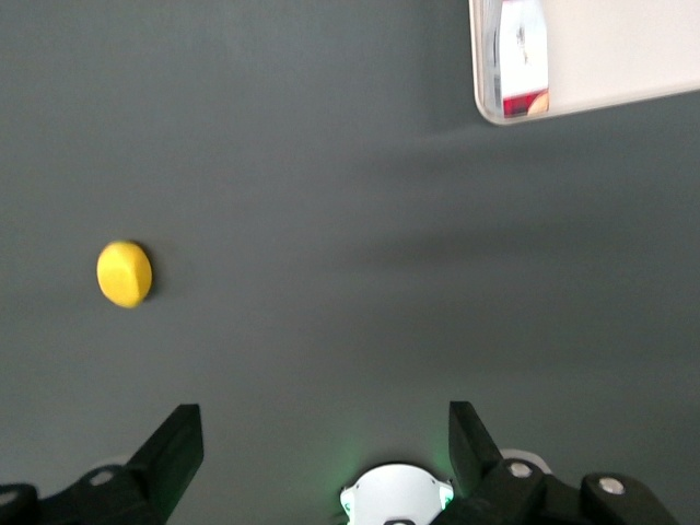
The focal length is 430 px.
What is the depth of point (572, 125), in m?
0.448
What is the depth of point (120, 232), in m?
0.519
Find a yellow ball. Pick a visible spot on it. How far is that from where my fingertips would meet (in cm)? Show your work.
Where the fingertips would meet: pixel (321, 404), depth ≈ 16.3 cm
Yellow ball: pixel (125, 278), depth ≈ 52.6 cm
Ahead = object depth - fingertip depth = 52.6 - 16.3 = 36.3 cm
Right of the fingertips ≈ -27.2 cm
Down from the fingertips ≈ -4.0 cm
Total distance = √(ahead² + right² + down²) = √(36.3² + (-27.2)² + (-4.0)²) = 45.5 cm
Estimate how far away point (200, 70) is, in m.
0.444
